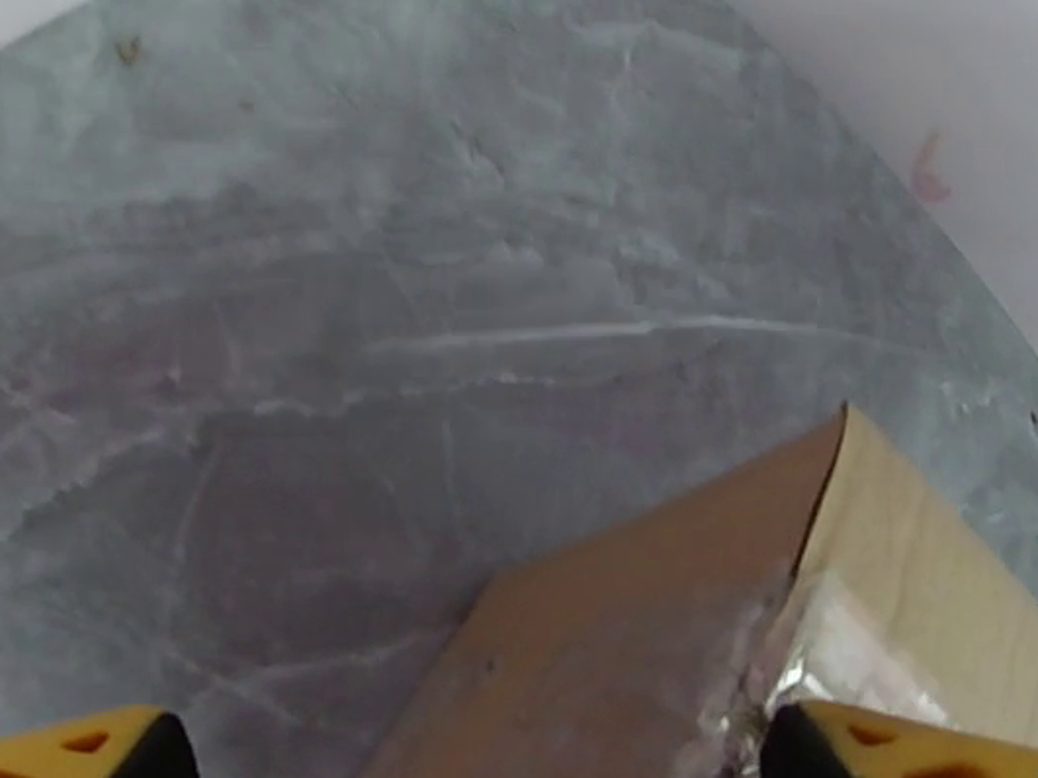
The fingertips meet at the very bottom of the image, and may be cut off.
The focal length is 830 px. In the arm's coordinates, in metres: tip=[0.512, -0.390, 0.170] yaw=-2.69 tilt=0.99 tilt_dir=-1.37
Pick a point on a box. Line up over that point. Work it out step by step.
Box: pixel (562, 755)
Where the gripper would land: (296, 730)
Error right in the picture ≈ 0.029 m
Error up in the picture ≈ -0.003 m
Picture right, in the arm's axes = (cos(yaw), sin(yaw)) = (cos(-2.69), sin(-2.69)) = (-0.900, -0.436)
Picture up, in the arm's axes = (-sin(yaw), cos(yaw)) = (0.436, -0.900)
Move = error right * picture right + error up * picture up = 0.029 * (-0.900, -0.436) + (-0.003) * (0.436, -0.900) = (-0.027, -0.010) m
Goal = tip + move = (0.512, -0.390) + (-0.027, -0.010) = (0.485, -0.400) m
Length of the move = sqrt((-0.027)^2 + (-0.010)^2) = 0.029 m
Lined up already (within 0.02 m)? 0.029 >= 0.02, so no
